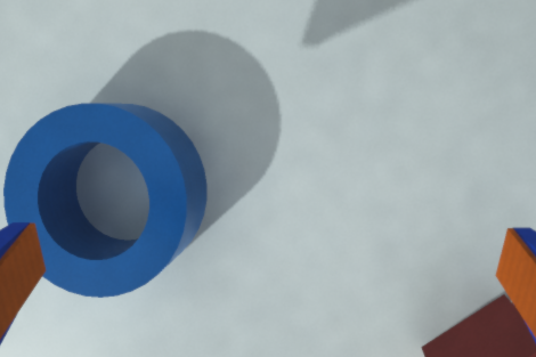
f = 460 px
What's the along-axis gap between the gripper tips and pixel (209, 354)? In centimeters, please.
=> 2.5
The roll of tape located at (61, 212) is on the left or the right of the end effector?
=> left
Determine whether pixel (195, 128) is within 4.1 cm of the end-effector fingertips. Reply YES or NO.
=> NO
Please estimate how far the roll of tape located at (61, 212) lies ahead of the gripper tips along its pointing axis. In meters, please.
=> 0.037
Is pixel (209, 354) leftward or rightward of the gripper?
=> left
